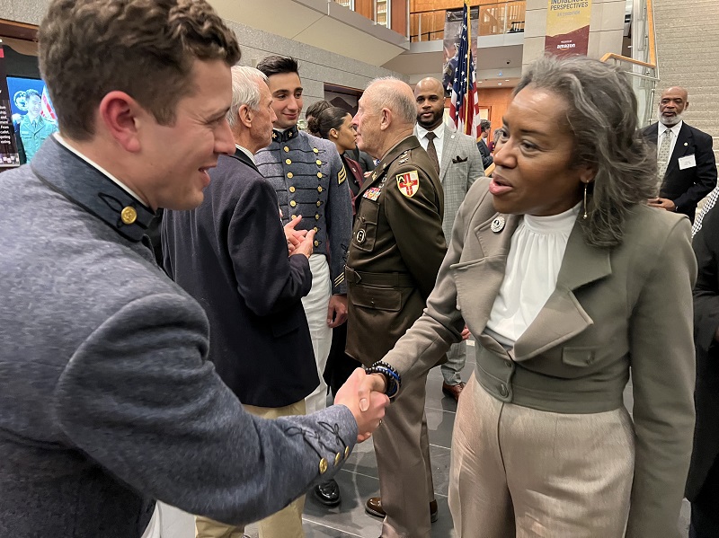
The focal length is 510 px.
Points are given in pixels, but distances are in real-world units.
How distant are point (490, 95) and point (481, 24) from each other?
3.72 m

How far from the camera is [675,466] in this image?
3.80 ft

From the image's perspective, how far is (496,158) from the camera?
1.25 meters

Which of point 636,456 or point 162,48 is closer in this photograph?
point 162,48

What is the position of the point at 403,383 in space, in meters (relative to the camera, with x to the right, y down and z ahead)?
(0.13, 0.32, 1.45)

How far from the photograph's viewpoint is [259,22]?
950 cm

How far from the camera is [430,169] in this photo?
2191 millimetres

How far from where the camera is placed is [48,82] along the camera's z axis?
2.44 feet

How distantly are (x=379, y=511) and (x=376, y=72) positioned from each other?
41.3 feet

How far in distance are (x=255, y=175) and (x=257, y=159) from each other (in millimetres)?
1101

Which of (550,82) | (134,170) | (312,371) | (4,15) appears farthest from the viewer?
(4,15)

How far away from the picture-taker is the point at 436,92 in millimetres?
3879

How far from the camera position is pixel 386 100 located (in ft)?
7.50

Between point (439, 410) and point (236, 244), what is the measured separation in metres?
2.19

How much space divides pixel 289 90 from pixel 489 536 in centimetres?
222

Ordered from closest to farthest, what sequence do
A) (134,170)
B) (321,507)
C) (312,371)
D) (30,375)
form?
(30,375)
(134,170)
(312,371)
(321,507)

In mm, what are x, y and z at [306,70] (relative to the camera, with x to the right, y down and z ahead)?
(-1048, -3958, 10258)

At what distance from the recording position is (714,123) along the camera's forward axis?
846 centimetres

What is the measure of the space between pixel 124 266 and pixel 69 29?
33cm

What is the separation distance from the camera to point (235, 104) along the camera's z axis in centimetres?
193

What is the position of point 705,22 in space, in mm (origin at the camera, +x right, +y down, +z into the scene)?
(6850, -4881, 10203)

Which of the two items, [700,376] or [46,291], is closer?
[46,291]
